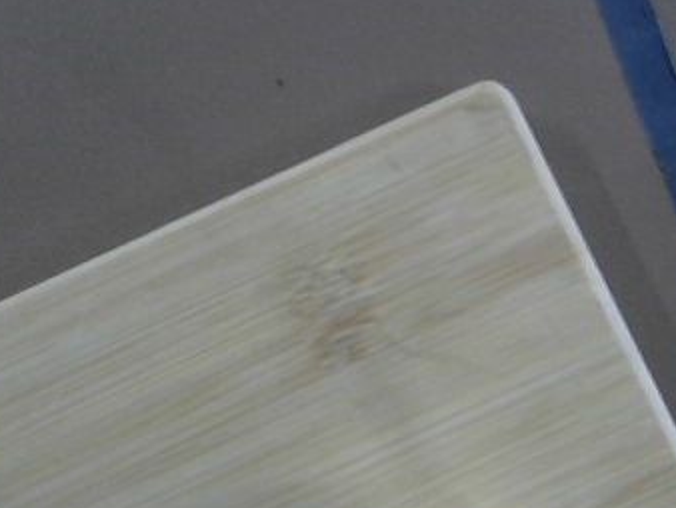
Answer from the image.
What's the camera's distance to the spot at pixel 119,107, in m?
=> 0.177 meters or so.
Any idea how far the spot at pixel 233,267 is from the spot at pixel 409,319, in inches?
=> 1.2 inches or so.
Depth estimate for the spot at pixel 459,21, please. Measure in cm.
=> Its depth is about 17.5 centimeters.
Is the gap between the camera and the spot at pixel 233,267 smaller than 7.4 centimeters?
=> No
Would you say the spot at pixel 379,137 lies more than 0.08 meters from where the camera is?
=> Yes
